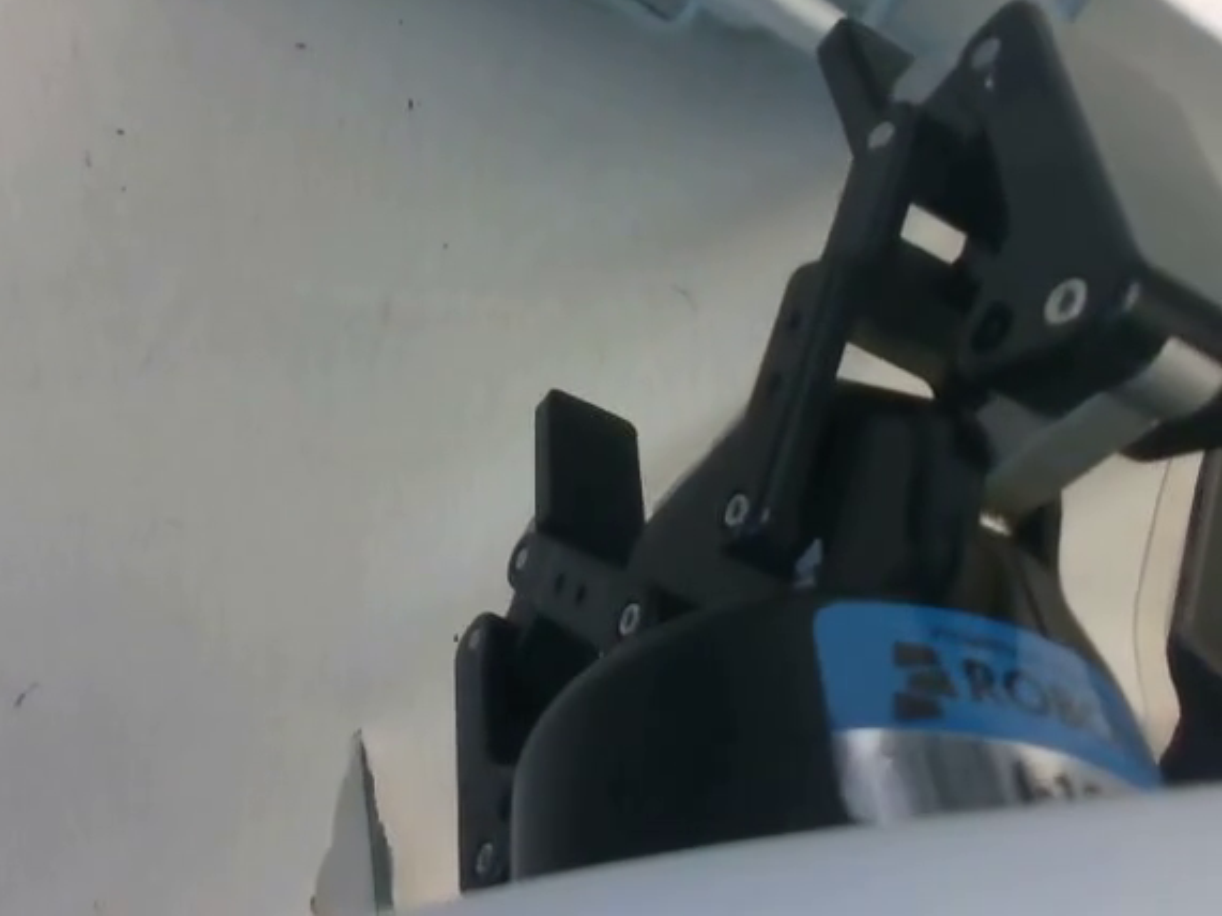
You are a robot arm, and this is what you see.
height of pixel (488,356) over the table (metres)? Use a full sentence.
Measured up from the table, pixel (488,356) is at 0.000 meters.

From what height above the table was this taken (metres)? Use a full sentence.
The camera is 0.532 meters above the table.

